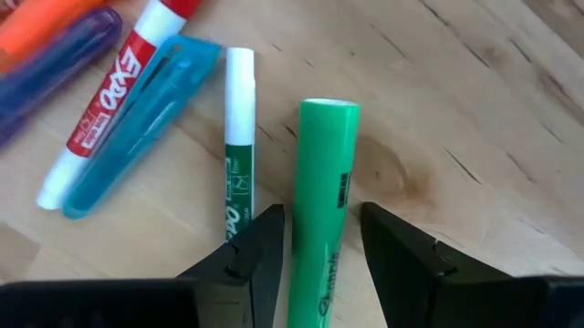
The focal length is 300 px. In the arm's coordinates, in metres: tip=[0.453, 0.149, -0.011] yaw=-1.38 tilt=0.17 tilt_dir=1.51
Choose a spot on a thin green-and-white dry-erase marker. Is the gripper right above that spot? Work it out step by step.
Thin green-and-white dry-erase marker: at (239, 137)
Spot straight below the gripper: (322, 215)
Error right in the picture ≈ -0.026 m
Error up in the picture ≈ 0.030 m
Picture right, in the arm's axes = (cos(yaw), sin(yaw)) = (cos(-1.38), sin(-1.38)) = (0.190, -0.982)
Picture up, in the arm's axes = (-sin(yaw), cos(yaw)) = (0.982, 0.190)
Move = error right × picture right + error up × picture up = -0.026 × (0.190, -0.982) + 0.030 × (0.982, 0.190) = (0.025, 0.031) m
New position = tip + move = (0.453, 0.149) + (0.025, 0.031) = (0.478, 0.180) m
Length of the move = √(0.025² + 0.031²) = 0.040 m
Lined up (within 0.02 m)? 0.040 ≥ 0.02, so no
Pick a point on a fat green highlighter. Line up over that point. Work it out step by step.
Fat green highlighter: at (321, 200)
Spot straight below the gripper: (322, 215)
Error right in the picture ≈ 0.001 m
Error up in the picture ≈ 0.013 m
Picture right, in the arm's axes = (cos(yaw), sin(yaw)) = (cos(-1.38), sin(-1.38)) = (0.190, -0.982)
Picture up, in the arm's axes = (-sin(yaw), cos(yaw)) = (0.982, 0.190)
Move = error right × picture right + error up × picture up = 0.001 × (0.190, -0.982) + 0.013 × (0.982, 0.190) = (0.013, 0.001) m
New position = tip + move = (0.453, 0.149) + (0.013, 0.001) = (0.466, 0.150) m
Length of the move = √(0.013² + 0.001²) = 0.013 m
Lined up before the move (within 0.02 m)? 0.013 < 0.02, so yes
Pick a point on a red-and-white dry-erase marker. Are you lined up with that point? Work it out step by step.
Red-and-white dry-erase marker: at (109, 96)
Spot straight below the gripper: (322, 215)
Error right in the picture ≈ -0.065 m
Error up in the picture ≈ 0.043 m
Picture right, in the arm's axes = (cos(yaw), sin(yaw)) = (cos(-1.38), sin(-1.38)) = (0.190, -0.982)
Picture up, in the arm's axes = (-sin(yaw), cos(yaw)) = (0.982, 0.190)
Move = error right × picture right + error up × picture up = -0.065 × (0.190, -0.982) + 0.043 × (0.982, 0.190) = (0.030, 0.072) m
New position = tip + move = (0.453, 0.149) + (0.030, 0.072) = (0.483, 0.221) m
Length of the move = √(0.030² + 0.072²) = 0.078 m
Lined up (within 0.02 m)? 0.078 ≥ 0.02, so no
